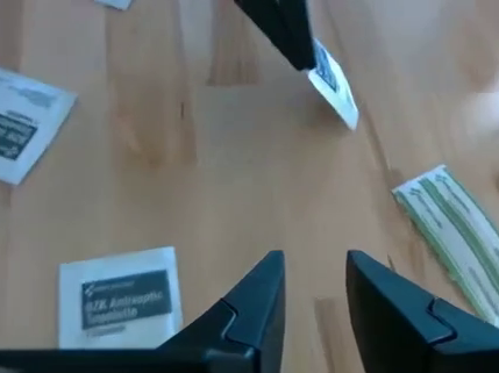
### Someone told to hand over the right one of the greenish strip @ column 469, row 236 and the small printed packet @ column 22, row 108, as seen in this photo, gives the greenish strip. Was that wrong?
No.

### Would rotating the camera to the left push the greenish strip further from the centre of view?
Yes.

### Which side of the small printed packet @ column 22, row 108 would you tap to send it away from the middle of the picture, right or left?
Right.

